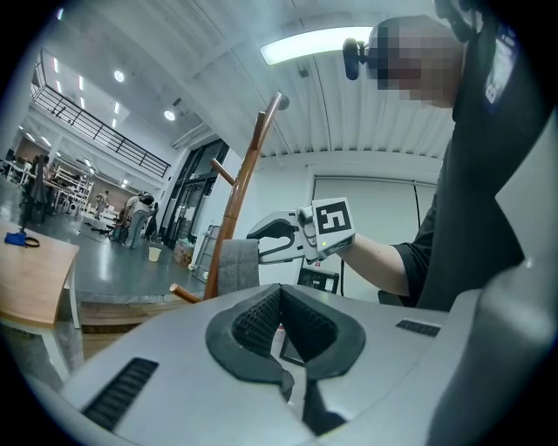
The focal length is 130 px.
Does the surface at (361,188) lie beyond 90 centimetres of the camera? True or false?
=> true
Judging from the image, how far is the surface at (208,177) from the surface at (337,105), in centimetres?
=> 356.5
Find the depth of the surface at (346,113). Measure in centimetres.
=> 124.5
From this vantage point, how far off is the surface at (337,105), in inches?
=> 46.7
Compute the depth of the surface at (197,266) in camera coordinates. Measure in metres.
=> 2.234
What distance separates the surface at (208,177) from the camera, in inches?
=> 136.1
